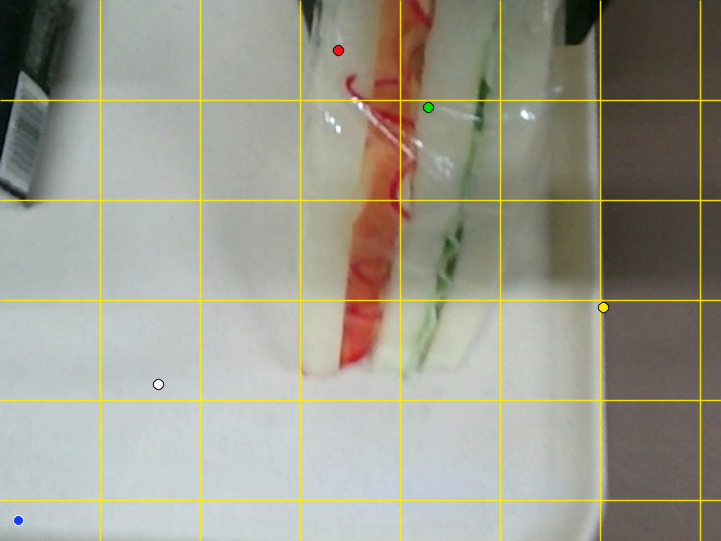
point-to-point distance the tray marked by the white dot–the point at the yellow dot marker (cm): 13
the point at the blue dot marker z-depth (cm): 18
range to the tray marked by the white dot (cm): 18
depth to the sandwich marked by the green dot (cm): 13
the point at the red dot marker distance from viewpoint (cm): 13
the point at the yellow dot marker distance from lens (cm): 19
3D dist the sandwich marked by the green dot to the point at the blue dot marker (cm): 16
